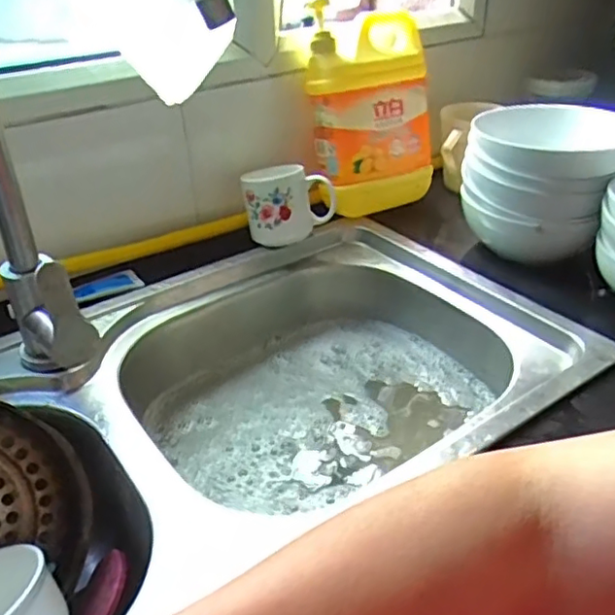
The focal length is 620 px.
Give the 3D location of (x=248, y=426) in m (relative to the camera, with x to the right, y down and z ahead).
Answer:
(-0.058, 0.117, 0.610)

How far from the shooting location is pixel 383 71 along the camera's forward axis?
2.372ft

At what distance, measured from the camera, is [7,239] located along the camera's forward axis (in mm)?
490

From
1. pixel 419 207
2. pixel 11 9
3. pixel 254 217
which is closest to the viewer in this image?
pixel 11 9

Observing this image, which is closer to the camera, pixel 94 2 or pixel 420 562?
pixel 420 562

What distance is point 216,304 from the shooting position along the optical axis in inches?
26.51

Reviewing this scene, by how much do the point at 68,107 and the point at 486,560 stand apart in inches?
22.43

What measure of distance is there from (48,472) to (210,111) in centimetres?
40.6

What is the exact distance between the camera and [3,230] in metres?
0.487

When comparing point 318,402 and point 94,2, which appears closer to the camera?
point 94,2

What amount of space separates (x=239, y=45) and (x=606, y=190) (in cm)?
41.0

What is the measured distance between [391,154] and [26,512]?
0.536 metres

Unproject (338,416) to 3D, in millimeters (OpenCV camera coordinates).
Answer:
(30, 106, 606)

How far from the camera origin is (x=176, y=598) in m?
0.374

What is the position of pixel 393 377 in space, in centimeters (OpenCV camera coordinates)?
(9.2, 7.4, 65.7)

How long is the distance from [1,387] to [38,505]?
4.15 inches

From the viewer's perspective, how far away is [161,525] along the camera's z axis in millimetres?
417

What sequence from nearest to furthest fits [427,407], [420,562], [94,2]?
[420,562] → [94,2] → [427,407]

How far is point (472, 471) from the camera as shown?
0.260 meters

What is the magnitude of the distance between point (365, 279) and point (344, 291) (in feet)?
0.100

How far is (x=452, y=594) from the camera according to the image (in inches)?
9.40

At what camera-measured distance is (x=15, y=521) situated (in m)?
0.507
